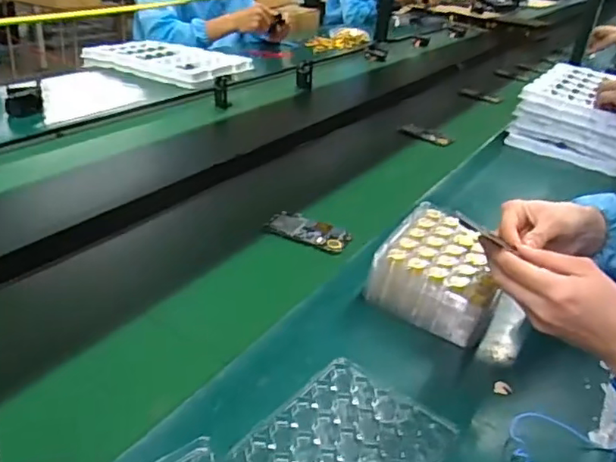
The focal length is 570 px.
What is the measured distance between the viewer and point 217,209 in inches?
36.85

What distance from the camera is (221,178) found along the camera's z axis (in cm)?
99.6

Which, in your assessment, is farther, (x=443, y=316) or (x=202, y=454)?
(x=443, y=316)

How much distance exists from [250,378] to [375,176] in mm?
658

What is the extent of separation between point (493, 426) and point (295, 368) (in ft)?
0.659

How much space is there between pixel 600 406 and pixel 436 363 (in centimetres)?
17.4

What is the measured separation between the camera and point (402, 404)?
1.843 feet

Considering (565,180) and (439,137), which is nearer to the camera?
(565,180)

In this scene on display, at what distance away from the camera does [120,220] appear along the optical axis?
0.839 metres

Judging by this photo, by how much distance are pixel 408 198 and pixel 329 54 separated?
1.128m

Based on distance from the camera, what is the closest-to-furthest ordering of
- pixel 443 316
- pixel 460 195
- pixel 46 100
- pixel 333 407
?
pixel 333 407 < pixel 443 316 < pixel 460 195 < pixel 46 100

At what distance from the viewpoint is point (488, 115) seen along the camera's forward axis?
148.7cm

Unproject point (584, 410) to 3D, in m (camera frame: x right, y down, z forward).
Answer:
(0.289, 0.188, 0.601)

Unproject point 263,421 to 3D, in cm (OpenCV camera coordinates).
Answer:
(-4.0, 17.3, 52.0)

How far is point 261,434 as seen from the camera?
0.507m

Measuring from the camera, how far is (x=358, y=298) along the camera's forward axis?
70.1 centimetres

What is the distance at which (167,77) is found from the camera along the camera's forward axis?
151.3cm

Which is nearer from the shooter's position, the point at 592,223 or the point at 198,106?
the point at 592,223

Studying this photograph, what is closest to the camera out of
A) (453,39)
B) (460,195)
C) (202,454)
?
(202,454)

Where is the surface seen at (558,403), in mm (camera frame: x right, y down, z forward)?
(260, 179, 598)

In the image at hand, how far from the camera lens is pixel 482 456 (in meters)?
0.525

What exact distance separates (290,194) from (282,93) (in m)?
0.556

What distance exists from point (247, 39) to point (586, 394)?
1.840 metres
